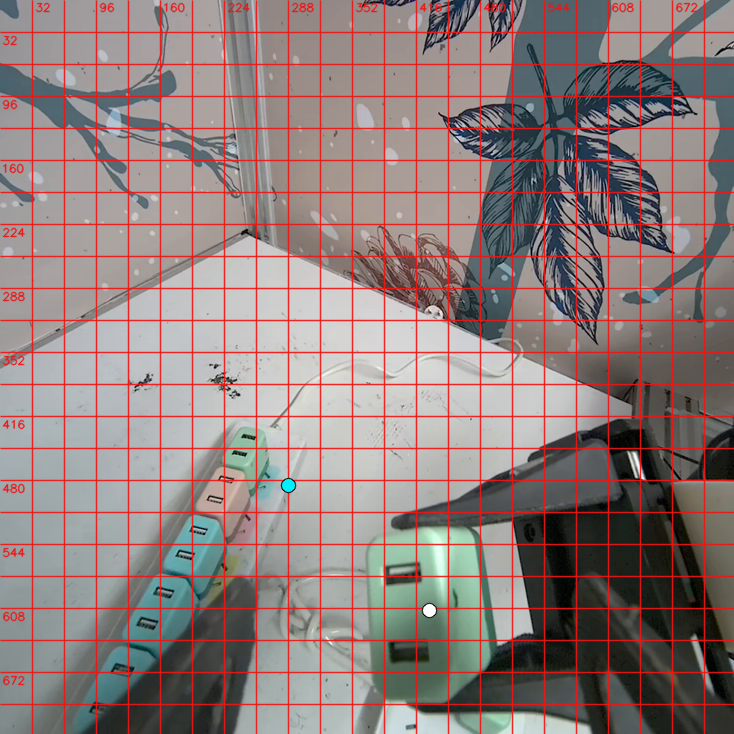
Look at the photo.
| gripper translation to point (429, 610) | 0 in right, 1 in down, 0 in forward |
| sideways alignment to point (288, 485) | 5 in left |
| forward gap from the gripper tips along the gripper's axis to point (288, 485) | 10 in |
